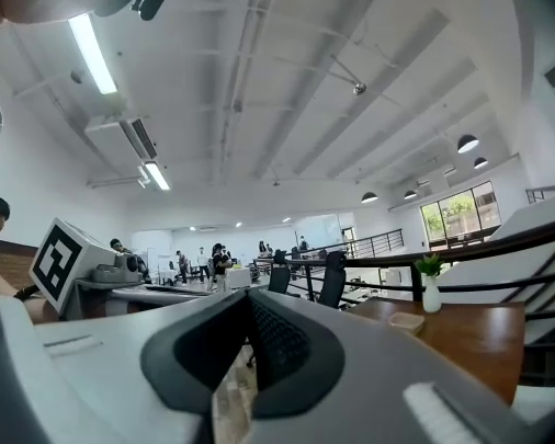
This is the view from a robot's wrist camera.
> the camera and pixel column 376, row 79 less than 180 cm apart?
no
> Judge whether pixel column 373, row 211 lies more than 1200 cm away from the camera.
no
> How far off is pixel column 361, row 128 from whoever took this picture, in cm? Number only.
395.5
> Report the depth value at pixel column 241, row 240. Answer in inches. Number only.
224.2
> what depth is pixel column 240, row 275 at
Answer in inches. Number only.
93.6
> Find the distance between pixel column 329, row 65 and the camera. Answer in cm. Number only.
189.7
